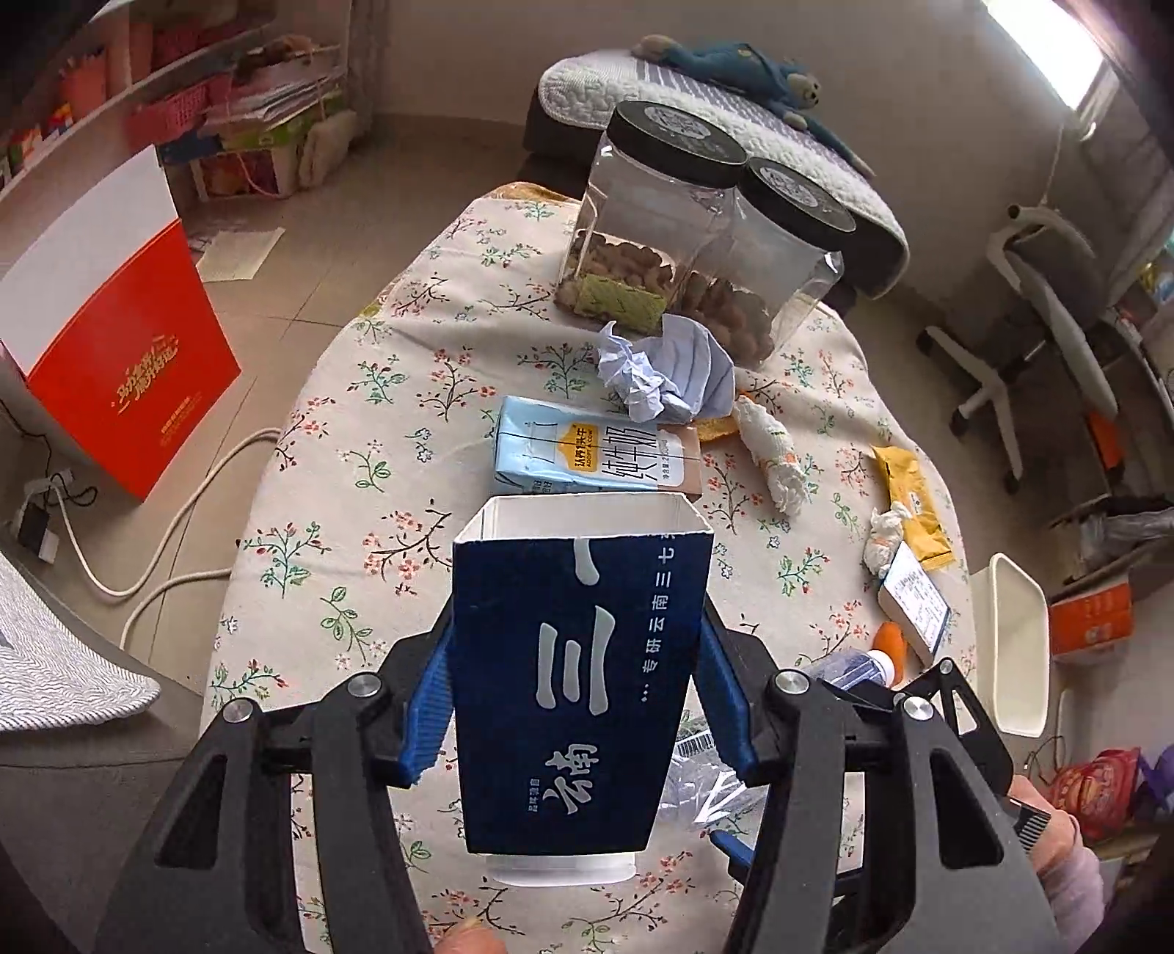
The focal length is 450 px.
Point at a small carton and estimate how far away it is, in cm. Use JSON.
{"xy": [552, 448], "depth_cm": 24.3}
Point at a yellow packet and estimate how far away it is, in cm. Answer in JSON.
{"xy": [927, 541], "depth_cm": 31.5}
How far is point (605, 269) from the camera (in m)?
0.295
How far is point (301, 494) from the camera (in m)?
0.227
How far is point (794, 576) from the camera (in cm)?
28.3
